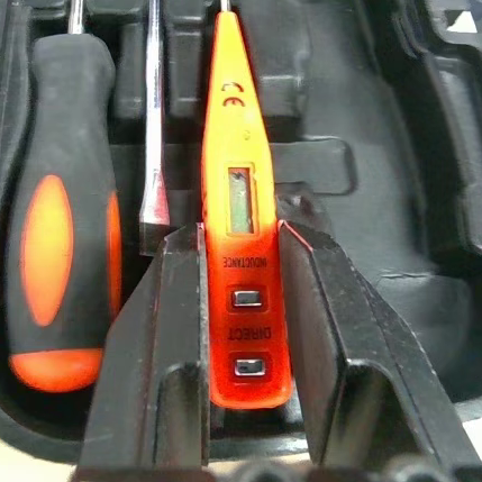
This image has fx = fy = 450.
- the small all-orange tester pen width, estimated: 1.6 cm.
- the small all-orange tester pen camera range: 9.9 cm.
